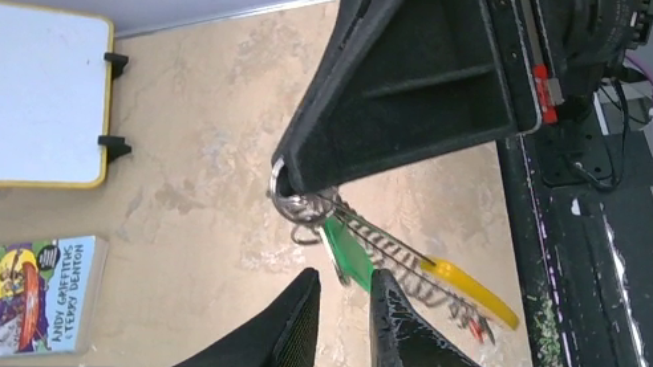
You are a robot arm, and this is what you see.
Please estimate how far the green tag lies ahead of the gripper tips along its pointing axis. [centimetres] 2.1
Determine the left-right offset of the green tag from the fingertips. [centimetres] left by 0.3
